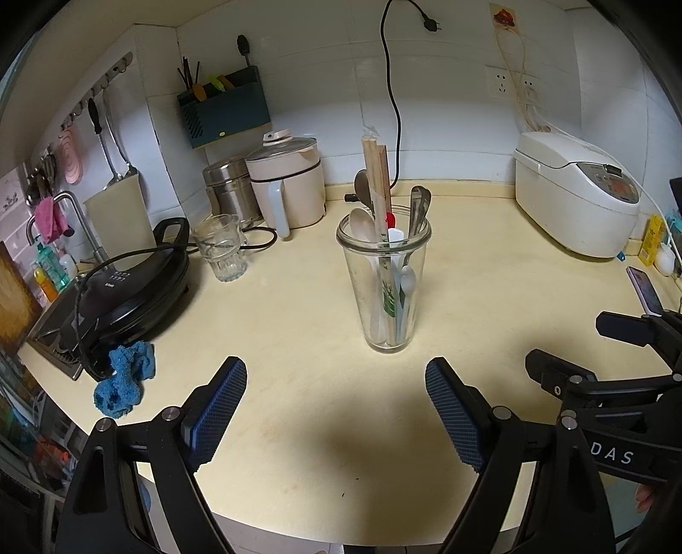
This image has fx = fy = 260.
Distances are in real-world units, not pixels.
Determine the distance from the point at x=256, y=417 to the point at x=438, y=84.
approx 75.9 centimeters
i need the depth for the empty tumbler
It's roughly 48.4 centimeters from the lens.
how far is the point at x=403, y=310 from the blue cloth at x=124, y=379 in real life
Just about 42.8 centimeters.
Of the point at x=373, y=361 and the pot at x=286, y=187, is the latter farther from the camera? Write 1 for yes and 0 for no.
1
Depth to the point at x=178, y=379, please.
About 32.5 centimeters from the camera.
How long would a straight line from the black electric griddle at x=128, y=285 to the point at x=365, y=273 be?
My estimate is 43.3 centimeters.
